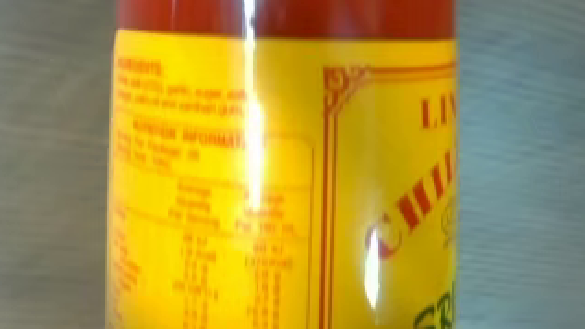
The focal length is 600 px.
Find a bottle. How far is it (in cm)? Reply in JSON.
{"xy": [283, 165], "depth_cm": 6.8}
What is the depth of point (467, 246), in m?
0.137
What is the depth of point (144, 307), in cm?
7.4
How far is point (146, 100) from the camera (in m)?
0.073
